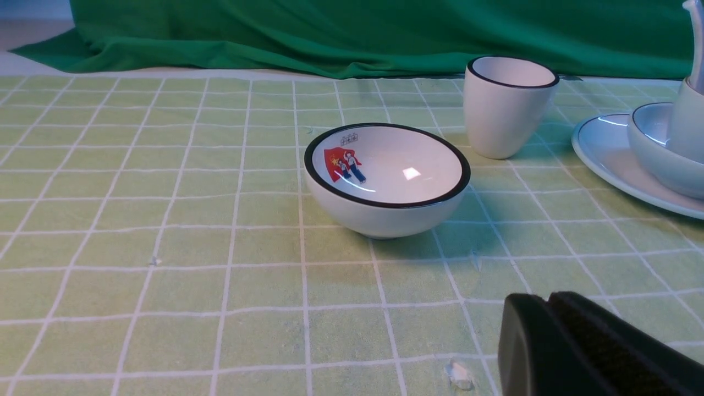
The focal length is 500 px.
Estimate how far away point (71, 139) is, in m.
0.461
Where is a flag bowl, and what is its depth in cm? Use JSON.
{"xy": [386, 179], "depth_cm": 39.3}
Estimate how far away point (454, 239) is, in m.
0.365
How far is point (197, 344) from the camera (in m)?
0.278
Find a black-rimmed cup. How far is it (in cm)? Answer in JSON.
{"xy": [509, 108], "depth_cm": 41.8}
